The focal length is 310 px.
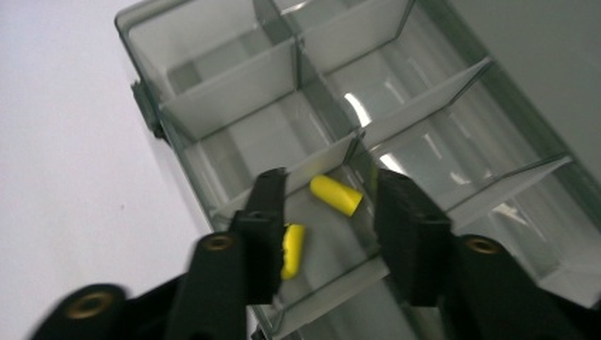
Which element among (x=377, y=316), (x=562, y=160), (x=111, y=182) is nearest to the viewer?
(x=562, y=160)

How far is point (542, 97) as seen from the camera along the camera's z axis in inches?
6.32

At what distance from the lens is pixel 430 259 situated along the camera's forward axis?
0.07 m

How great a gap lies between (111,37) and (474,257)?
0.697ft

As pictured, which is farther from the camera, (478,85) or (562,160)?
(478,85)

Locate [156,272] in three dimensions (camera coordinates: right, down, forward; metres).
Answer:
(-0.070, 0.050, 0.149)

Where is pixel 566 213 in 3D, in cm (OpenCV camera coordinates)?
(12.9, 2.1, 14.8)

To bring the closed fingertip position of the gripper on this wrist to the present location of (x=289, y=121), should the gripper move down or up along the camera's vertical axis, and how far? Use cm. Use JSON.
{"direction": "up", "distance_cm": 3.2}

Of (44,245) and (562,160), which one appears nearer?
(562,160)

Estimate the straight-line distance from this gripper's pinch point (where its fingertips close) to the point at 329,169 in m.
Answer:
0.04

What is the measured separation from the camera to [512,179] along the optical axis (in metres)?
0.14

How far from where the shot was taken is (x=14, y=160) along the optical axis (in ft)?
0.54

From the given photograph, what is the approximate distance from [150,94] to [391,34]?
0.413 feet

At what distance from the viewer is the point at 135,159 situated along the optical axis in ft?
0.54

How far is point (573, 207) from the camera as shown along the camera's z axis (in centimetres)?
14.8

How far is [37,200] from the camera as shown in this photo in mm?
160

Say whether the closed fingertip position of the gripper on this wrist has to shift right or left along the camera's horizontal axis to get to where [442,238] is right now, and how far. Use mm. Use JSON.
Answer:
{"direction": "right", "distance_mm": 23}

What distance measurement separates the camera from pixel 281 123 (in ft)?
0.54

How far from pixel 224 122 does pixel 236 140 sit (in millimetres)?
11

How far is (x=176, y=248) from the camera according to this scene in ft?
0.50

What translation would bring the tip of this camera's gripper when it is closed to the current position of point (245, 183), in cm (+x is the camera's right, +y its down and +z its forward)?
(-3.6, 0.0, 4.5)

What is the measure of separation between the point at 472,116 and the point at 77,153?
21.1 cm

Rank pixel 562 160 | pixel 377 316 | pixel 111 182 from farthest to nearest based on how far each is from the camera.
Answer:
pixel 111 182 → pixel 377 316 → pixel 562 160

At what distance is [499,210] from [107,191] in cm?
19.9

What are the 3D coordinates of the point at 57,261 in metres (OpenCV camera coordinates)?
(-0.121, 0.046, 0.152)

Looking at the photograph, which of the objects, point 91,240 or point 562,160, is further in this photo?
point 91,240

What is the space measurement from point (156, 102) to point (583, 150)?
0.20 meters
